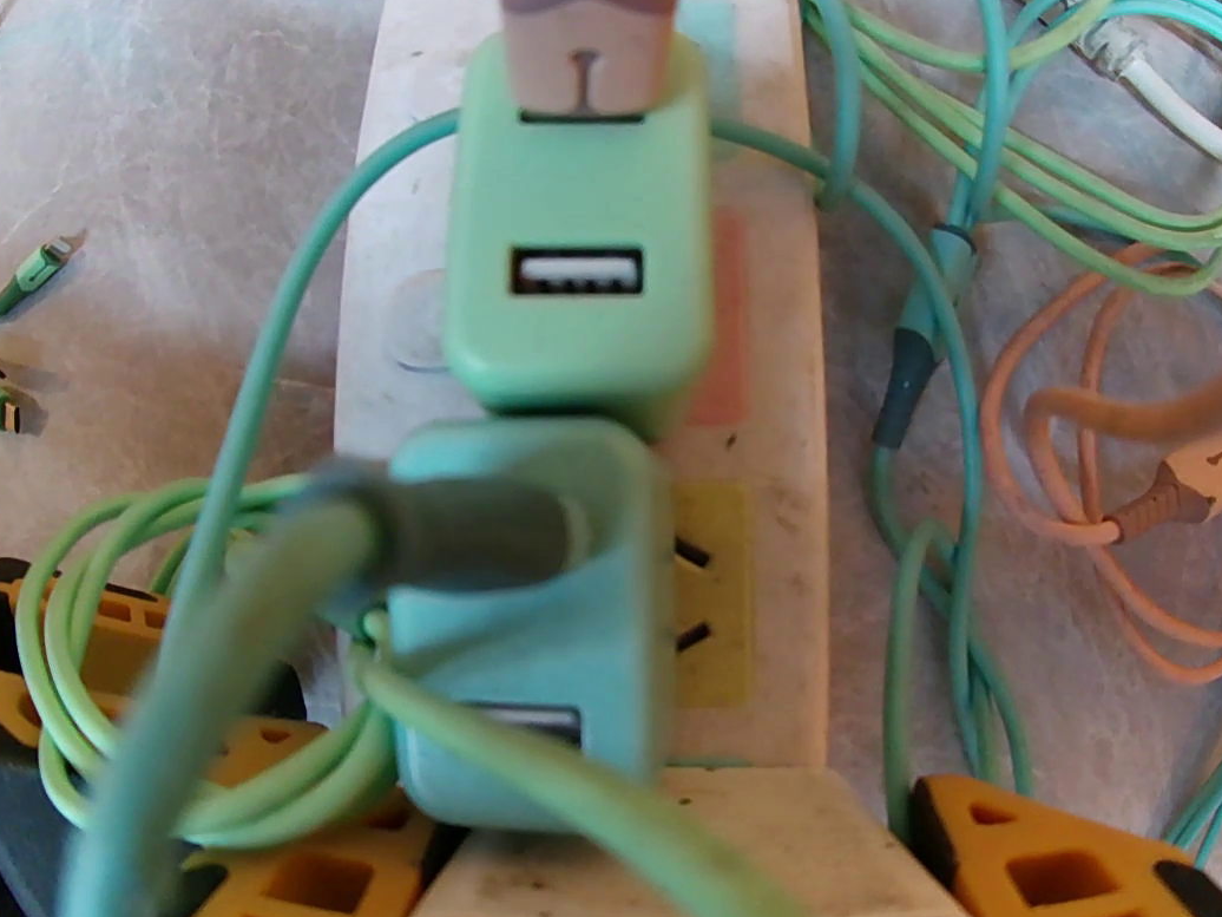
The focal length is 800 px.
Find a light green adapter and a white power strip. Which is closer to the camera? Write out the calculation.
Light green adapter: pixel (578, 253), depth ~ 7.3 cm
White power strip: pixel (760, 371), depth ~ 12.1 cm
Comparison: 7.3 < 12.1
Answer: light green adapter
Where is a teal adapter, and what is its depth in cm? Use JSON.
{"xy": [544, 650], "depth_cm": 6.8}
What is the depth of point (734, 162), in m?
0.126
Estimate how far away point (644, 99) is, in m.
0.073
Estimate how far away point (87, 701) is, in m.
0.078
